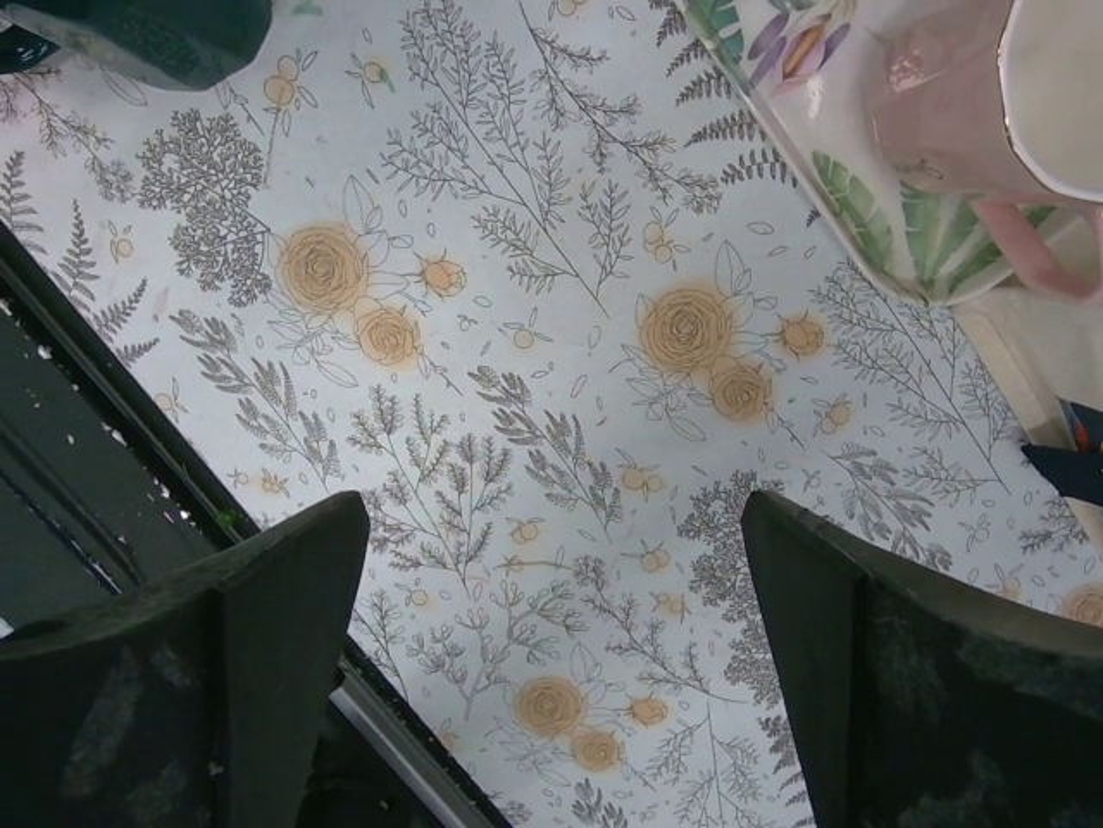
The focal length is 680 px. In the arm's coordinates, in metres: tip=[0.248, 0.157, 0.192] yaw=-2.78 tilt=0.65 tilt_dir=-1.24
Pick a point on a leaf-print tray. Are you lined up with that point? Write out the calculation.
Leaf-print tray: pixel (798, 59)
Where the gripper would land, going straight down: (545, 378)
Gap right in the picture ≈ 0.109 m
Gap up in the picture ≈ 0.139 m
Picture right, in the arm's axes = (cos(yaw), sin(yaw)) = (cos(-2.78), sin(-2.78)) = (-0.935, -0.354)
Picture up, in the arm's axes = (-sin(yaw), cos(yaw)) = (0.354, -0.935)
Move = gap right · picture right + gap up · picture up = 0.109 · (-0.935, -0.354) + 0.139 · (0.354, -0.935) = (-0.053, -0.169) m
New position = tip + move = (0.248, 0.157) + (-0.053, -0.169) = (0.195, -0.012) m
Distance to move = √((-0.053)² + (-0.169)²) = 0.177 m
Lined up (within 0.02 m)? 0.177 ≥ 0.02, so no
